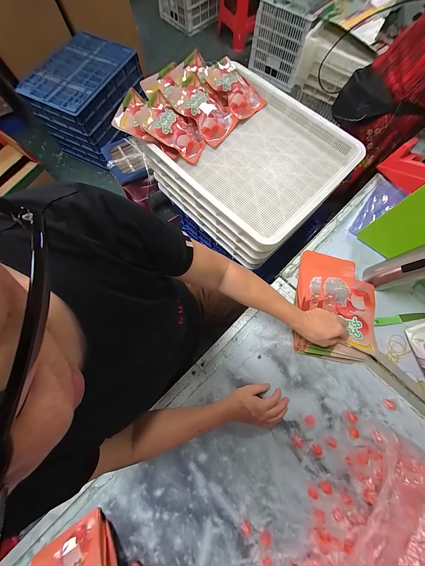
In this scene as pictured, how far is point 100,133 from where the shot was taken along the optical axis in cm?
124.2

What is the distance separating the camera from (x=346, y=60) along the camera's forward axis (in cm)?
87.1

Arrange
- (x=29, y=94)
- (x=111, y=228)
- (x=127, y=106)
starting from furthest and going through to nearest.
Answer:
(x=29, y=94) → (x=127, y=106) → (x=111, y=228)

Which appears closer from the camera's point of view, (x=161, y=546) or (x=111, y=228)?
(x=111, y=228)

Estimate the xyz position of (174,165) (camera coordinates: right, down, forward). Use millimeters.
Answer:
(-124, -383, 618)

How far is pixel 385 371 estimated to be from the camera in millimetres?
518

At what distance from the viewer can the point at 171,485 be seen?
452 mm

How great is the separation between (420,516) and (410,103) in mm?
1070

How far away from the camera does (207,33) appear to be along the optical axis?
1.774 m

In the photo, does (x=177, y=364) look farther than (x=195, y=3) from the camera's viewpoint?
No

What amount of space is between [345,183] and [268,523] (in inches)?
47.90

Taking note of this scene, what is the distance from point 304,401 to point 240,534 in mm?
315

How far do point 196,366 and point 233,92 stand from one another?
93.9 cm

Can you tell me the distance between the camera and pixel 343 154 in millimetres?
652

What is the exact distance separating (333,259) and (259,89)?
694mm

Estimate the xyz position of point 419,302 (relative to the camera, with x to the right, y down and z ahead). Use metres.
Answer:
(0.619, 0.057, 0.568)

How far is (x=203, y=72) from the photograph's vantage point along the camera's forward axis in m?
0.659

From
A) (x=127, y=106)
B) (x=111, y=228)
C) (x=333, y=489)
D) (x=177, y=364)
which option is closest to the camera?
(x=111, y=228)

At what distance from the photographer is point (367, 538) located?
38.9 cm

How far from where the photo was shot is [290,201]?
63.0cm

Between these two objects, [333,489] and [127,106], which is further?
[127,106]

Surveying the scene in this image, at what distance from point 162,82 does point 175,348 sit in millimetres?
862

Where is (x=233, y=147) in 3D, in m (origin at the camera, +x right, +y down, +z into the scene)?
(0.075, -0.492, 0.686)
